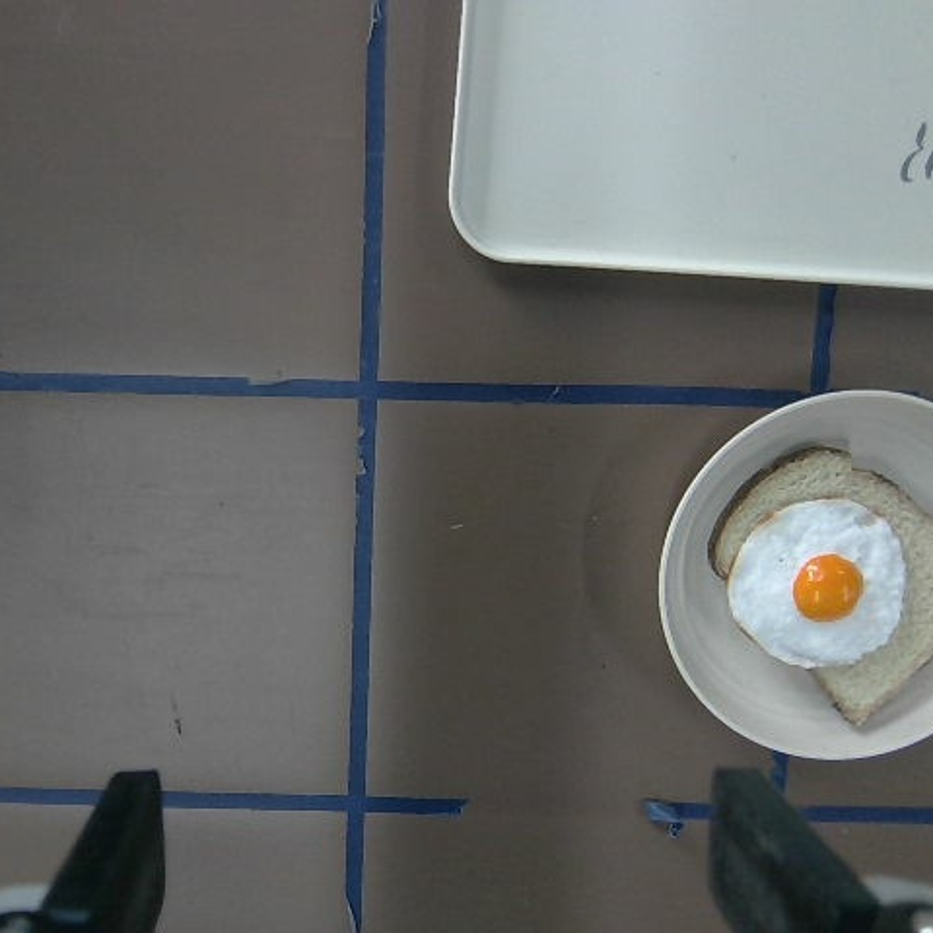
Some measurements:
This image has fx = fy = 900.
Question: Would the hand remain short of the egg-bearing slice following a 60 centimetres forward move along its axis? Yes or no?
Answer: No.

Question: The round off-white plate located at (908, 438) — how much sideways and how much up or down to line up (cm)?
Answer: right 27.3, up 3.9

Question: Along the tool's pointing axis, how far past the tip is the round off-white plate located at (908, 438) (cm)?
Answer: 32.0

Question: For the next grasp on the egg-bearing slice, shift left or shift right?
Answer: right

